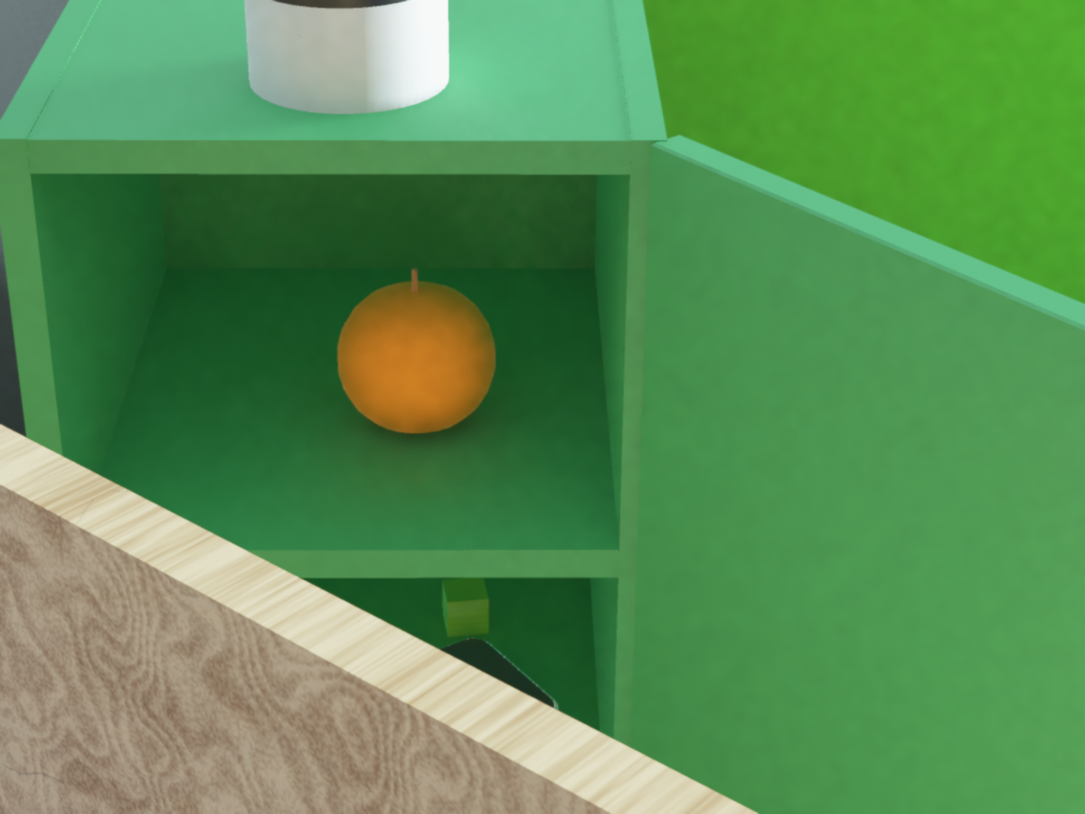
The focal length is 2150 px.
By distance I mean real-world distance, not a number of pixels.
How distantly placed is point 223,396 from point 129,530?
0.418m

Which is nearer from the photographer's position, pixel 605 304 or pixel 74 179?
pixel 74 179

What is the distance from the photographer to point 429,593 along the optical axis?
113.3cm

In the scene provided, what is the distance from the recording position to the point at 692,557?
82.2 centimetres

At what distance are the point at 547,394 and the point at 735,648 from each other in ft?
0.621

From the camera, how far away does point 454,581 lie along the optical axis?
1.105 meters

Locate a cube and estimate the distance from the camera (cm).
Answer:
[465, 606], 109.1 cm

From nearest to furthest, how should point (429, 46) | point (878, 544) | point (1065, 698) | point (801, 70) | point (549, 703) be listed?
point (1065, 698), point (878, 544), point (429, 46), point (549, 703), point (801, 70)

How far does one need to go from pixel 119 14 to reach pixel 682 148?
10.53 inches

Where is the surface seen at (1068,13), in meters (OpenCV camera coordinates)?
(0.360, -0.270, 1.472)

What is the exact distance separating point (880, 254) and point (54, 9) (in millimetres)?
858

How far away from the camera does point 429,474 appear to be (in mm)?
901

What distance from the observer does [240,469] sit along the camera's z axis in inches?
35.55

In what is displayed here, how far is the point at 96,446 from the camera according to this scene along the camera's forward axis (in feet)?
2.930

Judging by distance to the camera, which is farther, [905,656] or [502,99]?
[502,99]

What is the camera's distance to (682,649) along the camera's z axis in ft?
2.773

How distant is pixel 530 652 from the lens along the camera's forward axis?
1.086m

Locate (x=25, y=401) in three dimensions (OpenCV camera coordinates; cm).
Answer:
(-19.6, -0.2, 81.4)
